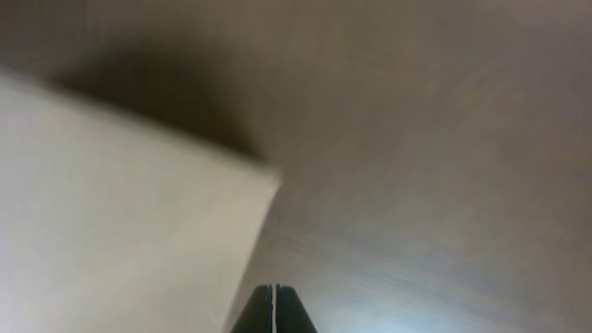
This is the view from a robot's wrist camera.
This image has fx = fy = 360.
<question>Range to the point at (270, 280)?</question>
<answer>29 cm.</answer>
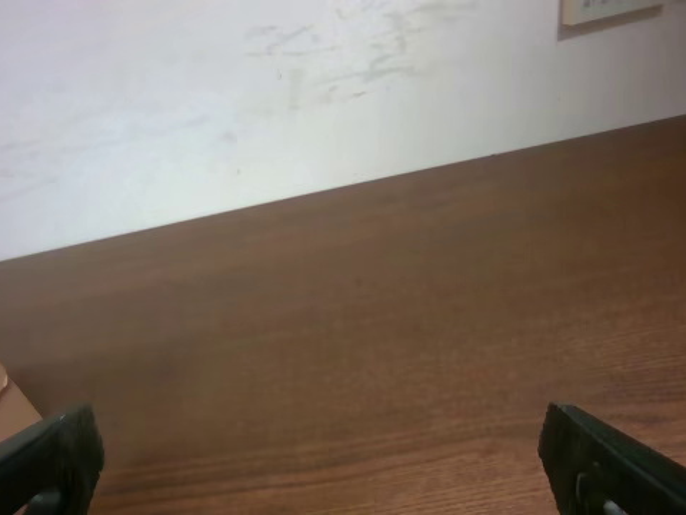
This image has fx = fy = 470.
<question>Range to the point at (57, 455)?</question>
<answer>8 cm.</answer>
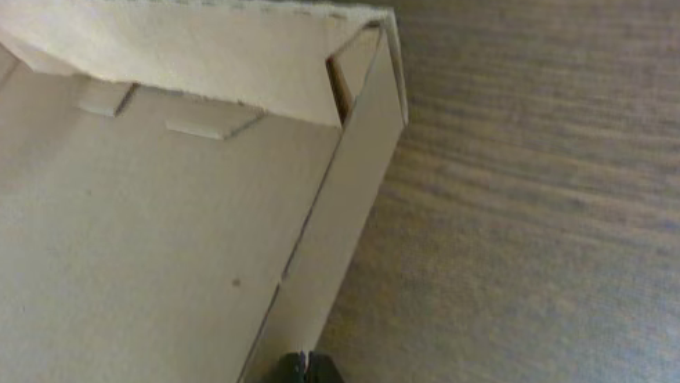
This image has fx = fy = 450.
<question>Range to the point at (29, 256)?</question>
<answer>16 cm.</answer>
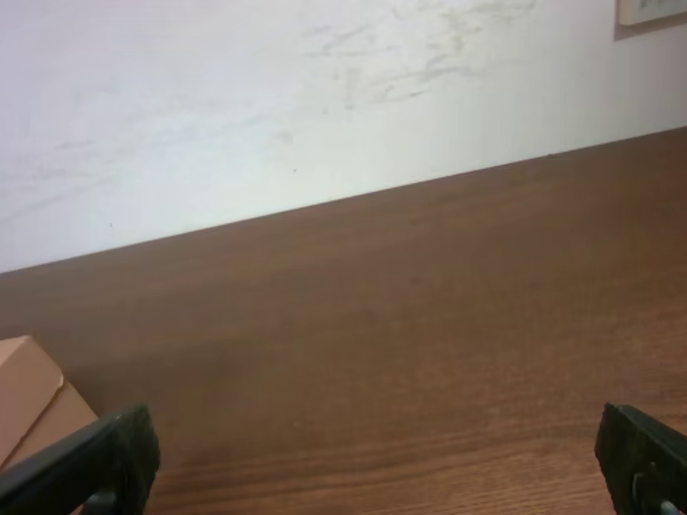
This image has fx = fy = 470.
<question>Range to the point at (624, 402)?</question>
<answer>27 cm.</answer>
